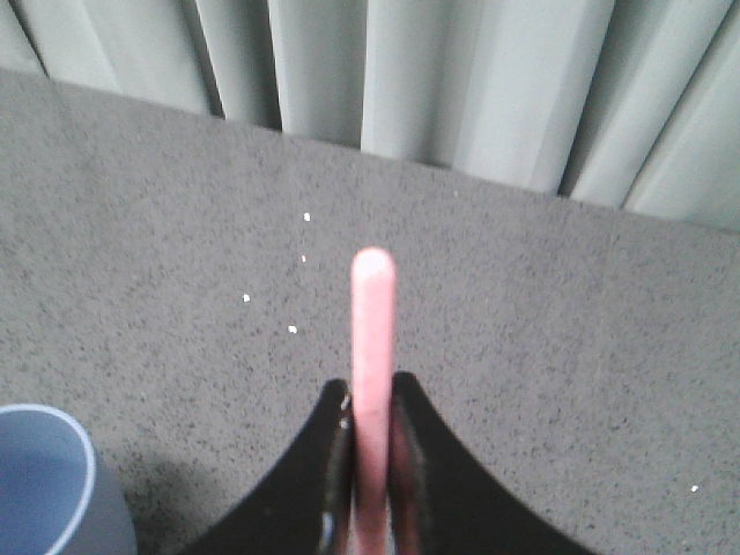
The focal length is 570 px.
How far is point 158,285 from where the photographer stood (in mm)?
427

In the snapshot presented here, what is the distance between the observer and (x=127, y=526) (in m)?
0.27

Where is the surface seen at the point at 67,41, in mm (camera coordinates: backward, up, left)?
(-583, 226, 303)

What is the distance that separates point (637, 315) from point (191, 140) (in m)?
0.42

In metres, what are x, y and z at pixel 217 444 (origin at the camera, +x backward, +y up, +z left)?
(-0.343, -0.108, 0.089)

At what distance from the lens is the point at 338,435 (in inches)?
3.48

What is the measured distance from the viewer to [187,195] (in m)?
0.49

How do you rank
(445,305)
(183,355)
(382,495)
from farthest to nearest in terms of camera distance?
1. (445,305)
2. (183,355)
3. (382,495)

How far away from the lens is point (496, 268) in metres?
0.44

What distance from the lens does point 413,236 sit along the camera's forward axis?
0.46m

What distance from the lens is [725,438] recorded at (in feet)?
1.14

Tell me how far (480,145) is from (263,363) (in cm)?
27.5

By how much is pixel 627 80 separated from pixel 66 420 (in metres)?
0.41

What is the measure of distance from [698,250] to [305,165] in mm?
335

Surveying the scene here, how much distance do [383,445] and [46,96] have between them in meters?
0.64

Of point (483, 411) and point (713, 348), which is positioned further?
point (713, 348)

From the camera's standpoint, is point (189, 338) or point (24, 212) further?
point (24, 212)

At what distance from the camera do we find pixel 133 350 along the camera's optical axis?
1.270ft

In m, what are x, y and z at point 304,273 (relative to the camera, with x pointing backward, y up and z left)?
(-0.435, -0.007, 0.047)

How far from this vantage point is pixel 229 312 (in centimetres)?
41.0

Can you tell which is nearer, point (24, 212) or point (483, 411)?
point (483, 411)

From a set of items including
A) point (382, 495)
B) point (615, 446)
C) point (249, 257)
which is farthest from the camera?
point (249, 257)

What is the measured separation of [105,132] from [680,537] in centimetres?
55.9
